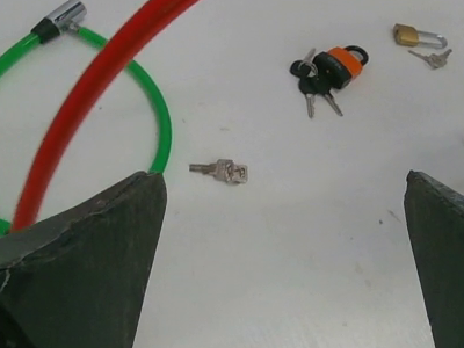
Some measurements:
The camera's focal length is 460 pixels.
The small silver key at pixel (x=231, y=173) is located 268 mm from the end effector's fingertips.
